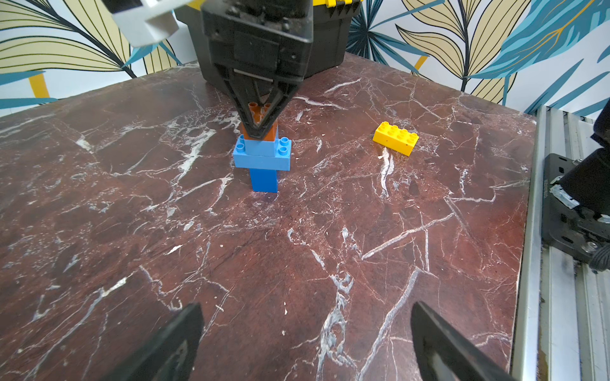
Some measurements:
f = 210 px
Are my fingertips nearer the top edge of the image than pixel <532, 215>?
No.
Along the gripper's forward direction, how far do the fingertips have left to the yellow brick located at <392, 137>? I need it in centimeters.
That'd be 28 cm.
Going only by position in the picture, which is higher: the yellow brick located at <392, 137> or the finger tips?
In the picture, the yellow brick located at <392, 137> appears higher than the finger tips.
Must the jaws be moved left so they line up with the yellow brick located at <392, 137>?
No.
